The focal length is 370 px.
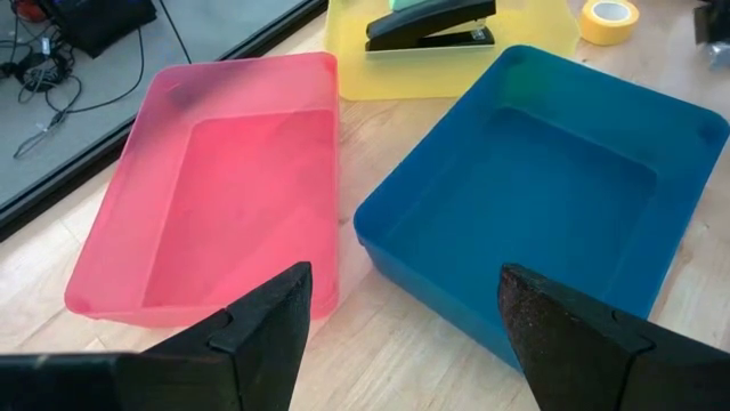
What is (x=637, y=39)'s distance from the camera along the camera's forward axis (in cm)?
44.6

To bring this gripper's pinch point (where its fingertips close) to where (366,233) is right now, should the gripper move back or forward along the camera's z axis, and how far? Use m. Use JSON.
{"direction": "forward", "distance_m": 0.183}

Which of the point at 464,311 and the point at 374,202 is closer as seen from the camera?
the point at 464,311

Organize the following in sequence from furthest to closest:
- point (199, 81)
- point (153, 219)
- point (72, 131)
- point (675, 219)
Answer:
point (72, 131), point (199, 81), point (153, 219), point (675, 219)

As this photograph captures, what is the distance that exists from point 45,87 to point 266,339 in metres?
2.271

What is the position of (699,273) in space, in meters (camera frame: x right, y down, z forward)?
(0.264, 0.051, 0.291)

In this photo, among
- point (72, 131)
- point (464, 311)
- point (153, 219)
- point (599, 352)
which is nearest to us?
point (599, 352)

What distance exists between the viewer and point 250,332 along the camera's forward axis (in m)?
0.065

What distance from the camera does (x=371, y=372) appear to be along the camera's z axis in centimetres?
27.1

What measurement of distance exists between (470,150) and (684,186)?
17.4cm

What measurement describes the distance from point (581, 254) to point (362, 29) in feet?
1.261

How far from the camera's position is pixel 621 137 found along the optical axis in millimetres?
345

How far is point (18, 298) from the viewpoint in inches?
12.73

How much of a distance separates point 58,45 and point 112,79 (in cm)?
44.8

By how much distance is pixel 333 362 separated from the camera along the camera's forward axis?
0.277m

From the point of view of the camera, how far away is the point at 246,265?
12.71 inches

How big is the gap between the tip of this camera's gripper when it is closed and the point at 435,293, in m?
0.146

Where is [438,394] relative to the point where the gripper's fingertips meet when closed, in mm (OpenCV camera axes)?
(40, 112, 150)

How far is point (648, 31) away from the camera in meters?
0.452

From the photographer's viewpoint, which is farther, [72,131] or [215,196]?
[72,131]

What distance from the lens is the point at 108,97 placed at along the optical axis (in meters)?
1.642

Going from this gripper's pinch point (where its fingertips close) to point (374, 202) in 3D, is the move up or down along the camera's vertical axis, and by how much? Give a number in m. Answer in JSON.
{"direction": "up", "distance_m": 0.024}

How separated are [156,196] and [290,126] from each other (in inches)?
5.95

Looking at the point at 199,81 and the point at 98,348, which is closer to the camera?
the point at 98,348

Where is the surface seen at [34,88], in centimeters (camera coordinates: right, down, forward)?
(-154.9, -56.2, 170.0)

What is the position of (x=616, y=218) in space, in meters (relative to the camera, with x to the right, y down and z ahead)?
(0.218, 0.008, 0.321)

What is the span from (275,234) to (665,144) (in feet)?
1.172
